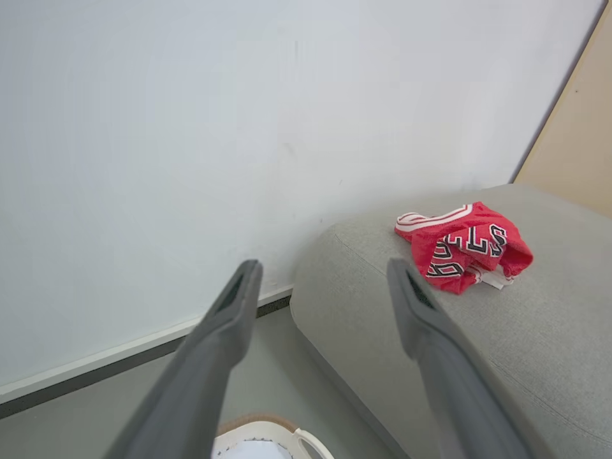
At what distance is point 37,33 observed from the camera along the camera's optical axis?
1.037 feet

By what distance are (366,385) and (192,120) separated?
499 mm

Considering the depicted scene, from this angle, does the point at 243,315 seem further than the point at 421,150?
No

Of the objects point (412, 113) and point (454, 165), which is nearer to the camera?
point (412, 113)

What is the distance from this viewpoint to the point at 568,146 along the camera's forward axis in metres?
1.218

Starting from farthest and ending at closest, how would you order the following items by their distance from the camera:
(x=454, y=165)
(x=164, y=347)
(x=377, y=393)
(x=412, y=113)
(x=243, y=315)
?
(x=454, y=165)
(x=412, y=113)
(x=164, y=347)
(x=377, y=393)
(x=243, y=315)

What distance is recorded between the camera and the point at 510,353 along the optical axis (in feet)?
1.238

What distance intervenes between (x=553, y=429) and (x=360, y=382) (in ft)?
0.902

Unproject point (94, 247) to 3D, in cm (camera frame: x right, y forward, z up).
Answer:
(-30.8, 45.7, -2.6)

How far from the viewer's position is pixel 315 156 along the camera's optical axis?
25.20 inches

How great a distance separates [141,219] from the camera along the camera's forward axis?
48.1cm

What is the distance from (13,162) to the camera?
35.3 cm

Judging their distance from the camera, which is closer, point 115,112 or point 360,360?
point 115,112

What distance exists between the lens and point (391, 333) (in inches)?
18.08

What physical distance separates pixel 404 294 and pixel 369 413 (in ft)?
1.785

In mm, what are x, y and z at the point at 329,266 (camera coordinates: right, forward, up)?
(44, 559, -66)

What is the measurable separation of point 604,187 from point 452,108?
83.2cm

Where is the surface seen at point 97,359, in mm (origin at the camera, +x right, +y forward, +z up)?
(-369, 540, -229)

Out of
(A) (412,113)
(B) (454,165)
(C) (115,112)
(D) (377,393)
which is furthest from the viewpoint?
(B) (454,165)

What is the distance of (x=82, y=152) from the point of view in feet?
1.288

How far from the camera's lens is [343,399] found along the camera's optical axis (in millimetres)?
624

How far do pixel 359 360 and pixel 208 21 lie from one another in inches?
21.43

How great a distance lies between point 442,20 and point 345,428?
34.04 inches
